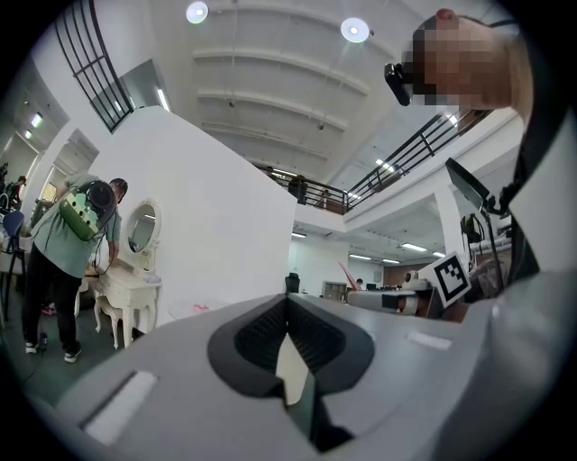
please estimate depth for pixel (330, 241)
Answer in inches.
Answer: Looks like 185.3 in.
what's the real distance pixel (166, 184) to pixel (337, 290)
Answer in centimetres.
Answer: Estimated: 502.4 cm.
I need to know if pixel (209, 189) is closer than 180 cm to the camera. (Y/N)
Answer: Y
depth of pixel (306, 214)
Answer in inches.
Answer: That's 127.6 in.
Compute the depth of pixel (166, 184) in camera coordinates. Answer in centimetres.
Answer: Its depth is about 130.1 cm.
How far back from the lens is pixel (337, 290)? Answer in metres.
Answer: Depth: 4.201 m.
